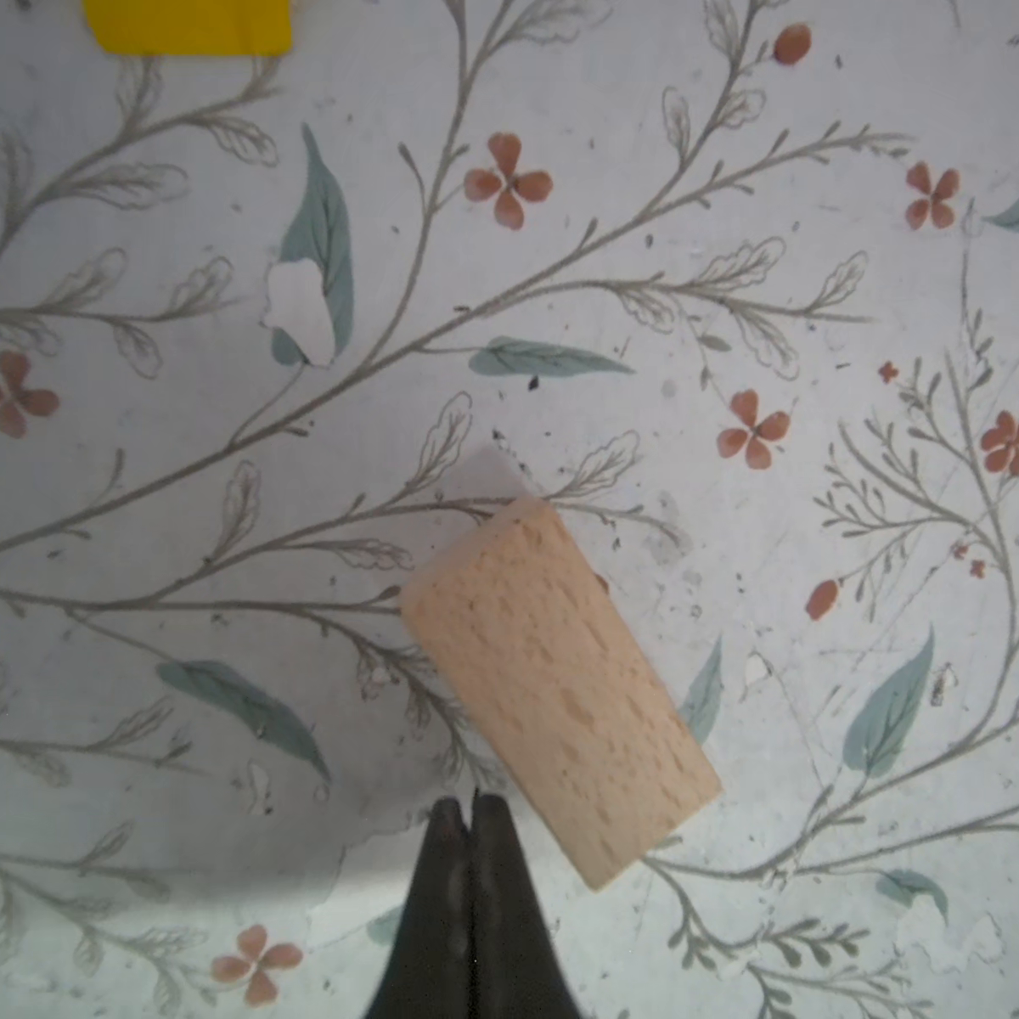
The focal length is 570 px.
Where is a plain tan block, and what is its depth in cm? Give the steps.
Pixel: (514, 621)
Endpoints: (489, 741), (635, 640)
Apparent size = √((635 − 489)² + (741 − 640)²) = 178 px
Actual size ≈ 2.9 cm
Distance = focal length × actual size ÷ apparent size = 570 × 2.9 ÷ 178 = 9.3 cm
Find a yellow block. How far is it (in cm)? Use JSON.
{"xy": [196, 36], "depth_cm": 8.7}
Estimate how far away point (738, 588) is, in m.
0.113
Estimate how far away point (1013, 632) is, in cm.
12.4
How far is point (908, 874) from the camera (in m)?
0.127
